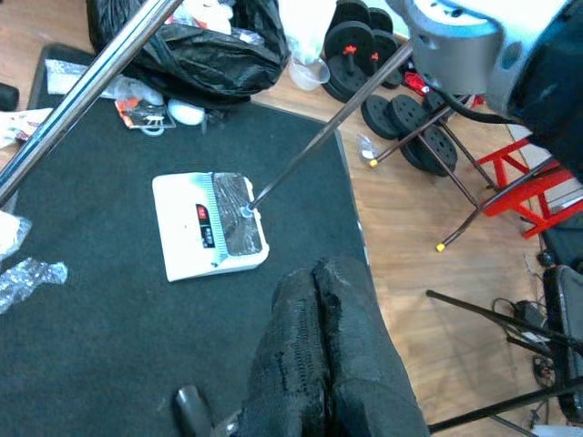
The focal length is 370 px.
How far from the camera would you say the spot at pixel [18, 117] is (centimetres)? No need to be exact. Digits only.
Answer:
76
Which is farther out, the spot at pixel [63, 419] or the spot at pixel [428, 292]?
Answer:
spot at pixel [428, 292]
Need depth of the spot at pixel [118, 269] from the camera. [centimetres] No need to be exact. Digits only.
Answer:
75
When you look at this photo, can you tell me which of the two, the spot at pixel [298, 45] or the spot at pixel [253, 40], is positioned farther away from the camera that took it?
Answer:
spot at pixel [298, 45]
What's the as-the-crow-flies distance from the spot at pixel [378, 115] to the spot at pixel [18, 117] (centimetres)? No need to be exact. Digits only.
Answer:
118
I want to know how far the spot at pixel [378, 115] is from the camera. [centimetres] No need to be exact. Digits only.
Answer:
149
